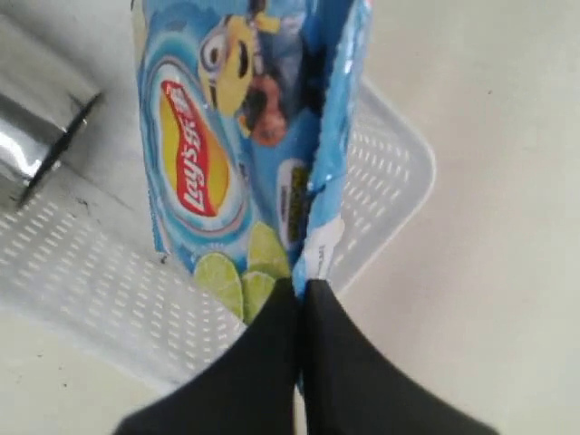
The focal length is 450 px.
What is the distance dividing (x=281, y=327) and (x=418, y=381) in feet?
0.978

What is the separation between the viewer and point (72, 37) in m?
0.217

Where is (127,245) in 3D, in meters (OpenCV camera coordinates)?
(-0.093, 0.025, 0.257)

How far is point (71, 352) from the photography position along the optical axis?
0.277m

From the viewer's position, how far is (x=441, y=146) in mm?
289

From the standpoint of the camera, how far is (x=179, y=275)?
270 mm

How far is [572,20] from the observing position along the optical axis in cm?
28.1

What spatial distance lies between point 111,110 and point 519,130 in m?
0.253

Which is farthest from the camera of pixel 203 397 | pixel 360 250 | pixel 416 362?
pixel 416 362

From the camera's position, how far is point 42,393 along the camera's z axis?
0.281 m

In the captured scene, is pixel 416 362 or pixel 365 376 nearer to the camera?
pixel 365 376

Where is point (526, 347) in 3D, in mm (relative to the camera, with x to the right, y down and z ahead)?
(190, 117, 360)

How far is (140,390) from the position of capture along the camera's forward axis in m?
0.295

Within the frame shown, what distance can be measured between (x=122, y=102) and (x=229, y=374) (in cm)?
19.4

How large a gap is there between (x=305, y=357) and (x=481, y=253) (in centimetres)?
26.1

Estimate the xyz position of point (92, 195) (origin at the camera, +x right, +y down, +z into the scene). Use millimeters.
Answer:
(-106, -3, 244)

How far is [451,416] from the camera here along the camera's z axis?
0.193 ft

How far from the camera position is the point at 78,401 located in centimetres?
28.8

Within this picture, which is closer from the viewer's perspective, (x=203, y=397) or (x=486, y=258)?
(x=203, y=397)

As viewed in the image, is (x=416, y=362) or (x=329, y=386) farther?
(x=416, y=362)

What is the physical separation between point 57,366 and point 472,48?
31.9 centimetres

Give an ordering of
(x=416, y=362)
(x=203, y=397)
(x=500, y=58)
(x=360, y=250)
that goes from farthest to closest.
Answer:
(x=416, y=362)
(x=500, y=58)
(x=360, y=250)
(x=203, y=397)

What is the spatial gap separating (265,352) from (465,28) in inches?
9.94
